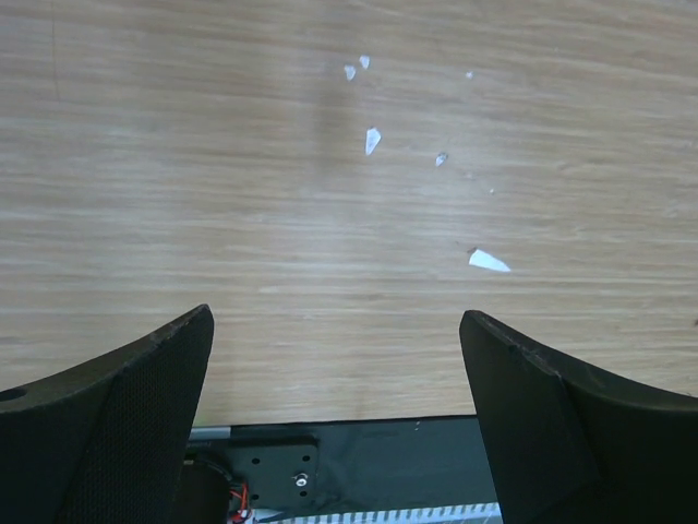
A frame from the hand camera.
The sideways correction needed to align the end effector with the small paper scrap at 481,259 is 10 cm to the right.
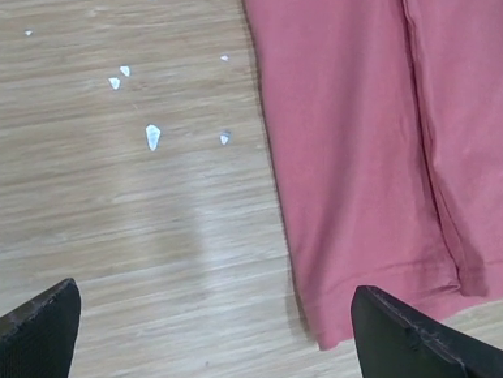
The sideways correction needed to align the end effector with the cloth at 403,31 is 13 cm to the right.
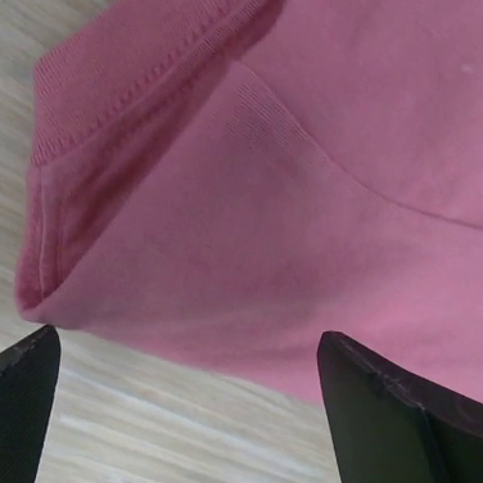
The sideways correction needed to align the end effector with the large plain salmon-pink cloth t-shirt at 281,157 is 3 cm to the right.
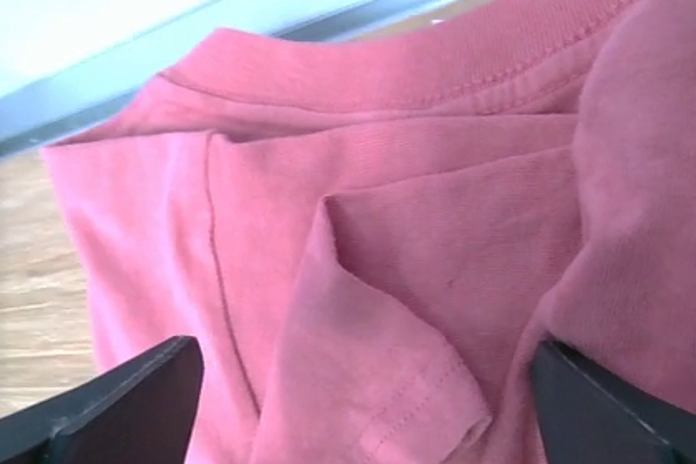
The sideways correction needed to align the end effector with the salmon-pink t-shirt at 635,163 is 5 cm to the right.
